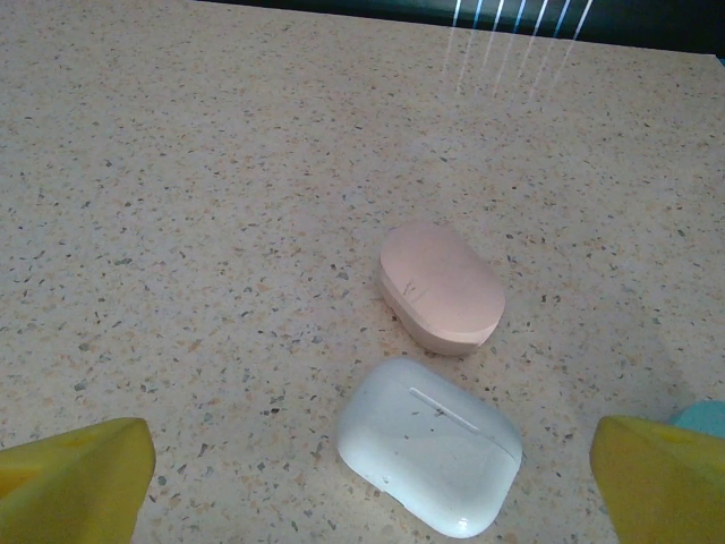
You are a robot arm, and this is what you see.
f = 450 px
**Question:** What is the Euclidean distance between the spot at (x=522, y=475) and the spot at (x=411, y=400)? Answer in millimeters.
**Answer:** 51 millimeters

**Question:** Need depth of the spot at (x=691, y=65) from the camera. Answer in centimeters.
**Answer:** 36.6 centimeters

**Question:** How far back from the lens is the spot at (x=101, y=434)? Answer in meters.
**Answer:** 0.082 meters

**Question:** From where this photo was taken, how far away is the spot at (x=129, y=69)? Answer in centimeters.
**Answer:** 30.3 centimeters

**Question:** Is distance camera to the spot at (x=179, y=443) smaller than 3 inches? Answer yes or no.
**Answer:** No

